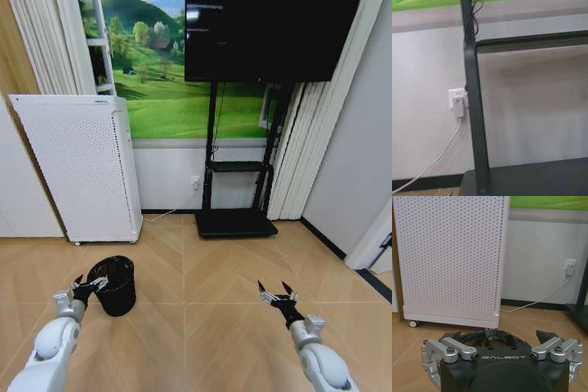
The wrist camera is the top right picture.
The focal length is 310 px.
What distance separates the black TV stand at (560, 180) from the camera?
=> I'd say 1.08 meters.
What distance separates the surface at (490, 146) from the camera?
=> I'd say 1.36 meters.
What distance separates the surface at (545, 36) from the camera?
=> I'd say 1.03 meters.
